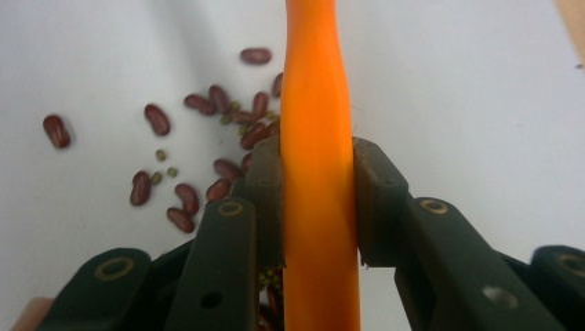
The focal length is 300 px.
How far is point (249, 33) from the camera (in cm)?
16.3
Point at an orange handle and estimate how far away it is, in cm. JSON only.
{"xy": [322, 291], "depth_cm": 7.6}
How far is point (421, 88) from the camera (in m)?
0.192
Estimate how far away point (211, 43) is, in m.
0.156
